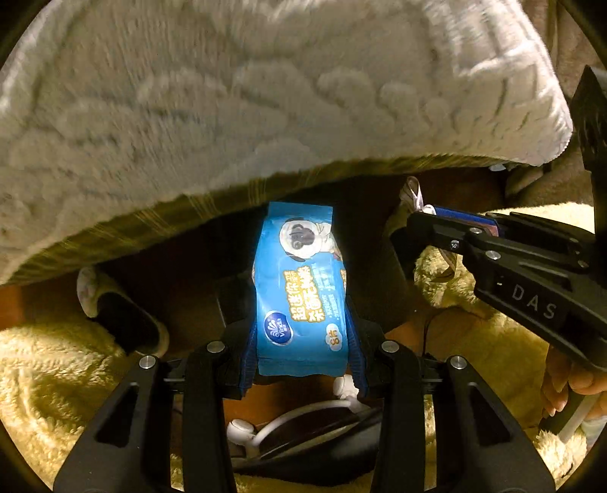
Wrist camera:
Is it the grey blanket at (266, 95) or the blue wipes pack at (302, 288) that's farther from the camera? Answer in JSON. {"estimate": "blue wipes pack"}
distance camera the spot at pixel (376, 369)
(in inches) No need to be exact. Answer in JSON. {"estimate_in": 3}
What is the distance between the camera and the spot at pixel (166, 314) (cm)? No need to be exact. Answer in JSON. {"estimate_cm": 36}
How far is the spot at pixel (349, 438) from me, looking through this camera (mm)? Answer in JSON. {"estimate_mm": 203}
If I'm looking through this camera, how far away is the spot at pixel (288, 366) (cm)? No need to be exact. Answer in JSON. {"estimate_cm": 9}
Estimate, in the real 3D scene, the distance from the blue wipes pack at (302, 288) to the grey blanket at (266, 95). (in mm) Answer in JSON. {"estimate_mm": 83}
